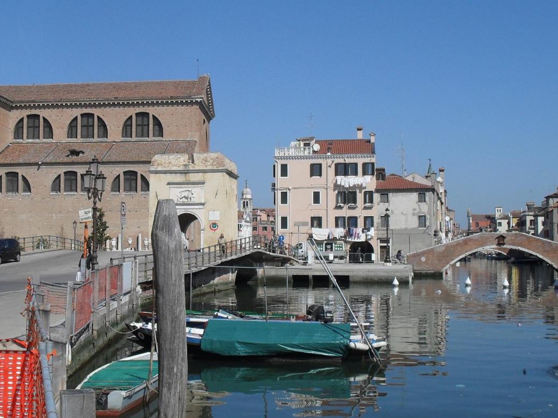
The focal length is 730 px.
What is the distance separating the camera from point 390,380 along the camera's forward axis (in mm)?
18053

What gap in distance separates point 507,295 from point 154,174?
22.4 metres

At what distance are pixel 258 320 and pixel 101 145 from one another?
3664cm

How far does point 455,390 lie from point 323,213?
46.3m

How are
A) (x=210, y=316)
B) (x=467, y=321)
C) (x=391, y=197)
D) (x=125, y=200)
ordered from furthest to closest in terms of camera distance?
(x=391, y=197), (x=125, y=200), (x=467, y=321), (x=210, y=316)

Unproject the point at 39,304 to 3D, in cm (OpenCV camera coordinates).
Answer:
(-330, 132, 986)

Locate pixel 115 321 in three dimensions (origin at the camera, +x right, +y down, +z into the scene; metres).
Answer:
(-5.11, 3.52, 22.50)

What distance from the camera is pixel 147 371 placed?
15413 millimetres

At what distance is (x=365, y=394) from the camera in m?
16.5

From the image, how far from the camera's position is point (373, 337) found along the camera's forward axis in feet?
68.3

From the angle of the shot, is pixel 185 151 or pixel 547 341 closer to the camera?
pixel 547 341

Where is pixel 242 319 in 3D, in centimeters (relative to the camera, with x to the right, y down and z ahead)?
(-109, 324, 2138)

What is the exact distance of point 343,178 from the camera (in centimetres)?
6219

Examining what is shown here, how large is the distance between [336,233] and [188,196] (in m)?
20.2

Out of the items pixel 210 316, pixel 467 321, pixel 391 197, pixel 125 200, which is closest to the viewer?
pixel 210 316

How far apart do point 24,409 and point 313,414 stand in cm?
808

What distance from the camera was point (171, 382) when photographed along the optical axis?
7.15 meters

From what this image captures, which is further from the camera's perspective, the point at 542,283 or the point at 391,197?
the point at 391,197

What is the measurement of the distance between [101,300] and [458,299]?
24.7m

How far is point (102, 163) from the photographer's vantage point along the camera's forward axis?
50.8 m

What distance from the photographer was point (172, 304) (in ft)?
23.4

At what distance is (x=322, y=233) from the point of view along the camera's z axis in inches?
2367

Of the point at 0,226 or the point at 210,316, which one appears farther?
the point at 0,226
